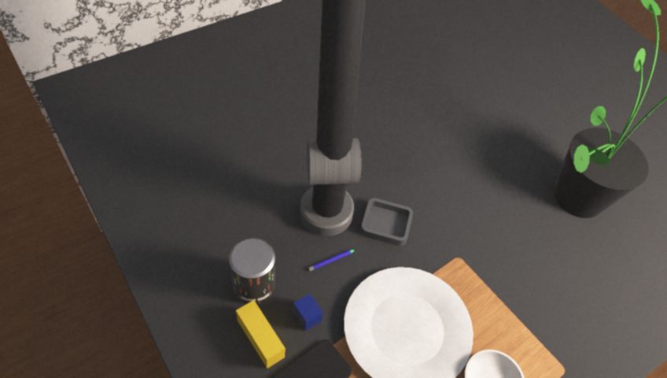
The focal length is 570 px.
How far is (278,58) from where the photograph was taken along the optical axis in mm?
1352

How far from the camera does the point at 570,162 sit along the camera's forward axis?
1078 mm

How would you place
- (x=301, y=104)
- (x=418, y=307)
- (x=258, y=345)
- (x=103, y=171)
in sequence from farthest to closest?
(x=301, y=104)
(x=103, y=171)
(x=418, y=307)
(x=258, y=345)

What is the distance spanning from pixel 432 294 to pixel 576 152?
1.131 ft

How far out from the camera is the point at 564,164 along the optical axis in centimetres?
111.6

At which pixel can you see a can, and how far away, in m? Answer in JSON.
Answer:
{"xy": [252, 270], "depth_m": 0.911}

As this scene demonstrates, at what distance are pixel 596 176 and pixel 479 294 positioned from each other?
30.8 centimetres

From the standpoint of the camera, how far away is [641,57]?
1.02m

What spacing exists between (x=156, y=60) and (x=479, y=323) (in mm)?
910

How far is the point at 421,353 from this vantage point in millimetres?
964

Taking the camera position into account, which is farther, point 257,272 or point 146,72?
point 146,72

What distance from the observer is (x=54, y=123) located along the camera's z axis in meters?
1.19

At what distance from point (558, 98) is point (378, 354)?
782 mm

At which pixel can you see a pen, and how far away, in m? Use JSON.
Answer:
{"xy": [330, 260], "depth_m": 1.048}

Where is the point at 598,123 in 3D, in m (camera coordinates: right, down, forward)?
(0.488, -0.121, 1.049)

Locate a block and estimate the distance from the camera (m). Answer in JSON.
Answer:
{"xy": [260, 334], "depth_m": 0.920}

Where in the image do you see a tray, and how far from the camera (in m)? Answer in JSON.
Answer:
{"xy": [387, 222], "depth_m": 1.110}

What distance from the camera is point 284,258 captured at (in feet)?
3.45

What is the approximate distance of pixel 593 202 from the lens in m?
1.09

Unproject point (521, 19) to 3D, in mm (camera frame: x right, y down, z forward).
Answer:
(501, -451, 1513)

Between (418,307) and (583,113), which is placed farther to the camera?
(583,113)
